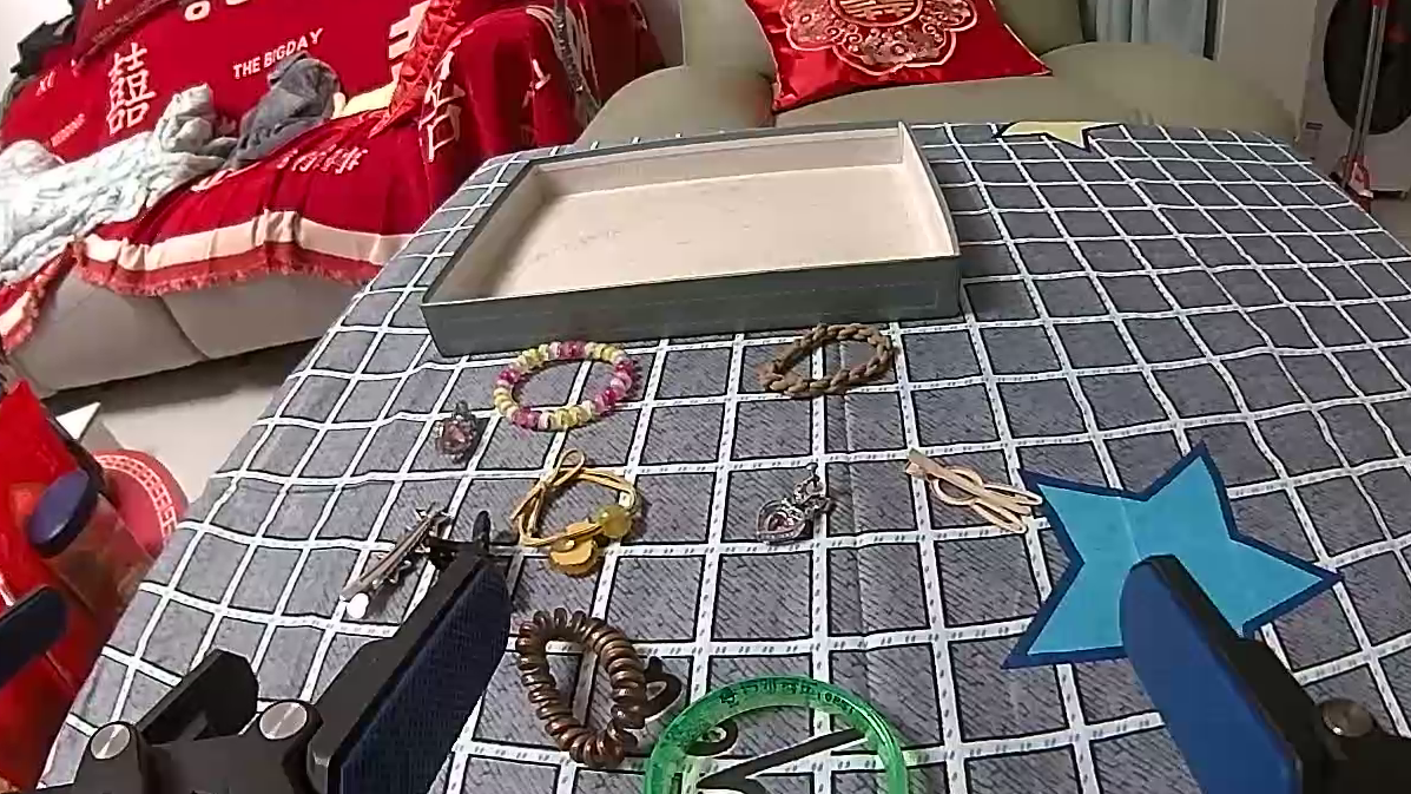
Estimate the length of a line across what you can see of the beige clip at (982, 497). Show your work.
True size ≈ 5.5 cm
Endpoints: (906, 467), (1034, 518)
Apparent size = √((1034 - 906)² + (518 - 467)²) = 138 px
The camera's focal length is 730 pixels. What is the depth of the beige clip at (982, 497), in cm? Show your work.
Distance from the camera = focal length × true size / apparent size = 730 × 5.5 / 138 = 29.1 cm
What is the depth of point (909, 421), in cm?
31.2
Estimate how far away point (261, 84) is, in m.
1.347
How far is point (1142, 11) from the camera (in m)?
1.165
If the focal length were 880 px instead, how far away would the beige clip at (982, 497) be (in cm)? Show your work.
Distance from the camera = focal length × true size / apparent size = 880 × 5.5 / 138 = 35.1 cm
